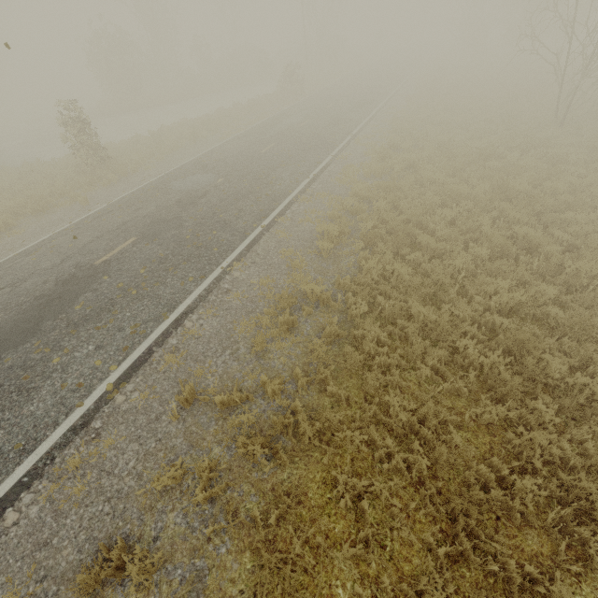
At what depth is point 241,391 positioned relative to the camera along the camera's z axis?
5.68 meters

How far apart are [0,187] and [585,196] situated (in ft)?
81.2

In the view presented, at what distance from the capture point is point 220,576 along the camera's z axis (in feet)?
12.3

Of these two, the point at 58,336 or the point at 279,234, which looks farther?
the point at 279,234

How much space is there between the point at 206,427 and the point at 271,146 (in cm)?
1511

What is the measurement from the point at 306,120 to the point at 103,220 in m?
14.7

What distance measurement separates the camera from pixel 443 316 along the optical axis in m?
6.06

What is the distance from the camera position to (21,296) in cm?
795

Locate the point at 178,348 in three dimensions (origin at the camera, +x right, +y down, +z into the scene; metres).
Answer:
(-2.64, 1.10, 6.56)

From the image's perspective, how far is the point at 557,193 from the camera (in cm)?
1009

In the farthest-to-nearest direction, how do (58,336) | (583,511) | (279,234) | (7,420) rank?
(279,234) > (58,336) > (7,420) > (583,511)

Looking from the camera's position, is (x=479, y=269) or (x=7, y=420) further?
(x=479, y=269)

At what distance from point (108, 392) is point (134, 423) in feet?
3.00

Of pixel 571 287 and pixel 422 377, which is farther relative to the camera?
pixel 571 287

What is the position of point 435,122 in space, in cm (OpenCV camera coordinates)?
(792, -1019, 1730)

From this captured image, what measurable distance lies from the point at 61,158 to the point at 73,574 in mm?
21755

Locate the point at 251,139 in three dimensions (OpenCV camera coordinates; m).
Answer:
(-2.76, -9.31, 17.47)

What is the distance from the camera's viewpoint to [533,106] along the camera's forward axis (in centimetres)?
1781

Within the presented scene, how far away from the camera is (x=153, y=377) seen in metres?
6.08

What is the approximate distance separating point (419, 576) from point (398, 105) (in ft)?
86.7

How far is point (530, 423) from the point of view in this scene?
4848mm

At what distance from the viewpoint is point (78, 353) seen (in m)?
6.39

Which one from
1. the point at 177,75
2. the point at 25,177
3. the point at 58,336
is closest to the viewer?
the point at 58,336
